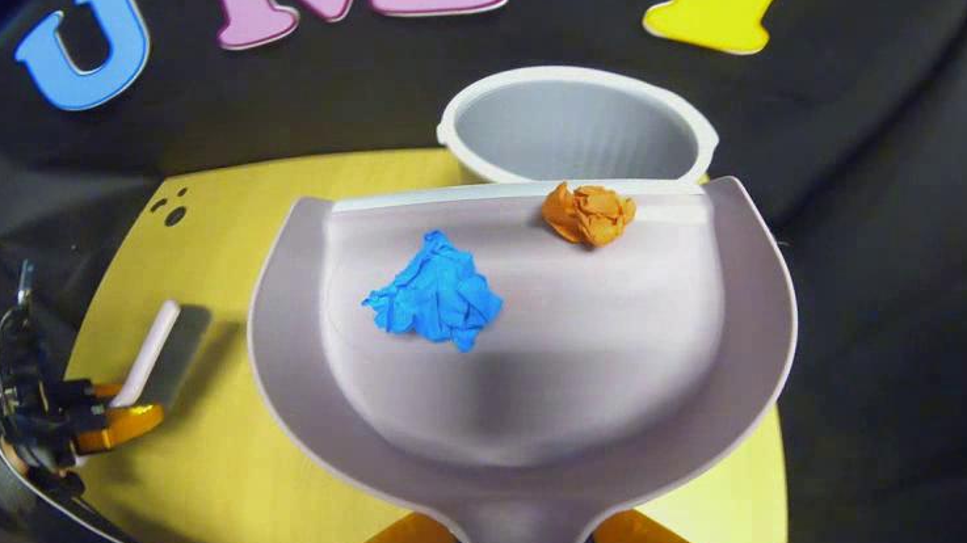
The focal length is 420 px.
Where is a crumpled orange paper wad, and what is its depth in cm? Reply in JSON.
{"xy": [589, 213], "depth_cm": 16.8}
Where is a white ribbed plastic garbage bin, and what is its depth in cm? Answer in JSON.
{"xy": [577, 137], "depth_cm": 42.0}
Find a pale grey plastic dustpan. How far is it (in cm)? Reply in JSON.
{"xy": [521, 353], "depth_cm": 16.7}
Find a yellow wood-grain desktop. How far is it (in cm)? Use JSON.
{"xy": [206, 458], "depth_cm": 37.7}
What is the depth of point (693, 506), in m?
0.376
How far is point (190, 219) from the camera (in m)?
0.583
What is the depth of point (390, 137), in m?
0.588
